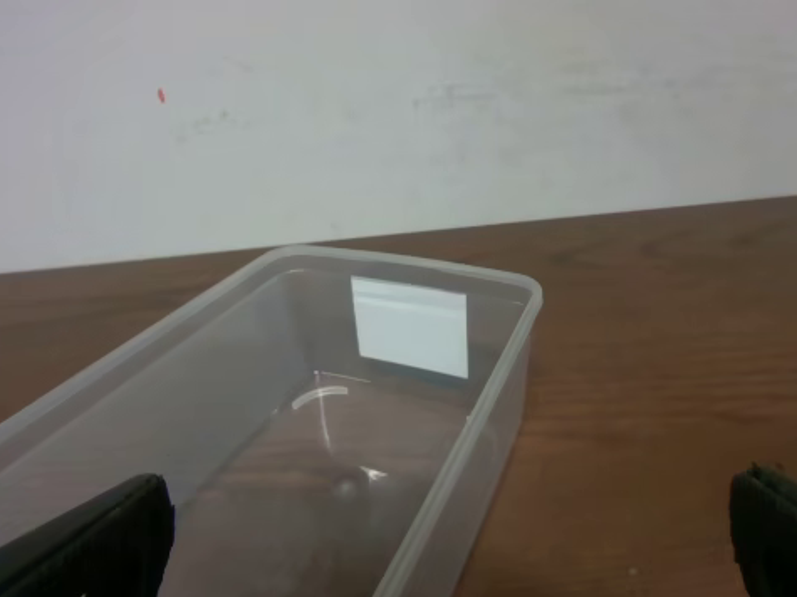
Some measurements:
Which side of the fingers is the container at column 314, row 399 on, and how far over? Left by 107 millimetres
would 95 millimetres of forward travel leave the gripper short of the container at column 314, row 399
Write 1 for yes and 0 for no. 1
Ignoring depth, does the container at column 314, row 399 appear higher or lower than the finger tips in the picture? Higher
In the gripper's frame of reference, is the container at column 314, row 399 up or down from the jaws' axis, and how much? Down by 153 millimetres
